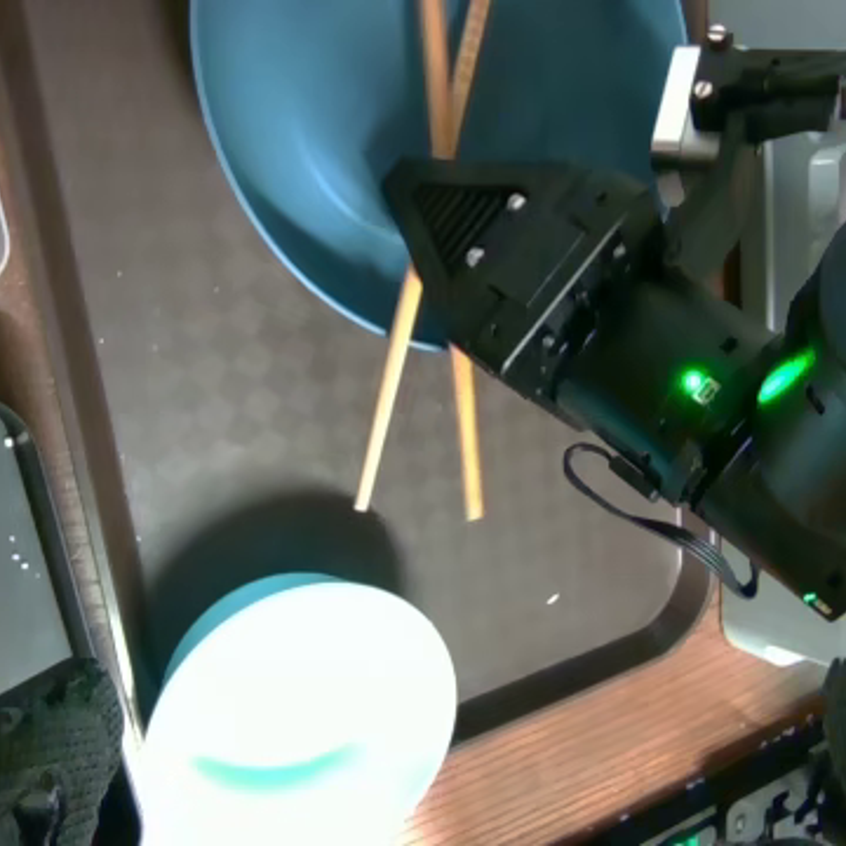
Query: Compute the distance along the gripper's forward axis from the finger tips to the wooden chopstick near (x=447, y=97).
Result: 25.4 cm
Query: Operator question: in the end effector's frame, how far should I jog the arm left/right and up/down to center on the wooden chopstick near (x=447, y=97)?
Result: 0.7 cm left, then 5.6 cm up
